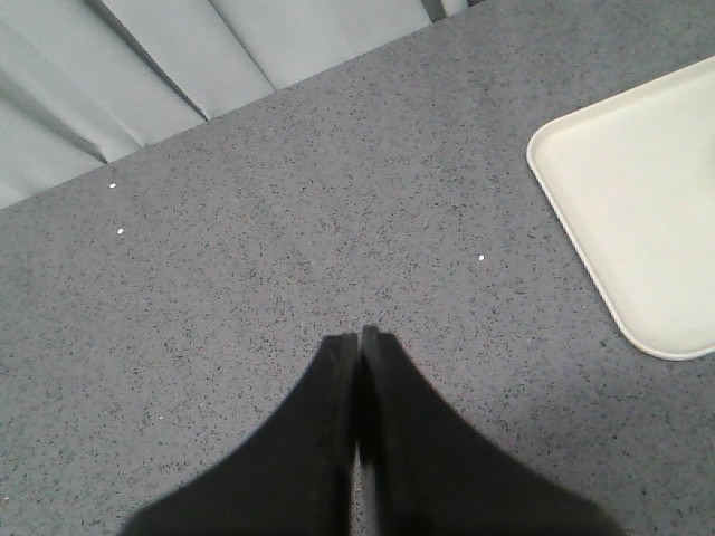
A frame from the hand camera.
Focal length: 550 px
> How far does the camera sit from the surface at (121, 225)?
~60.4 cm
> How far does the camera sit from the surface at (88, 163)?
~66.8 cm
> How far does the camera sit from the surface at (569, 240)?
~41.8 cm
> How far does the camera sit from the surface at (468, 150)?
~49.6 cm
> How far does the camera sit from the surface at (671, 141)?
~42.9 cm
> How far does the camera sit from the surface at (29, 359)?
~54.7 cm
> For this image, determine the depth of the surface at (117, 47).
~54.7 cm
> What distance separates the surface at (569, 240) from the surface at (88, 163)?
~55.5 cm
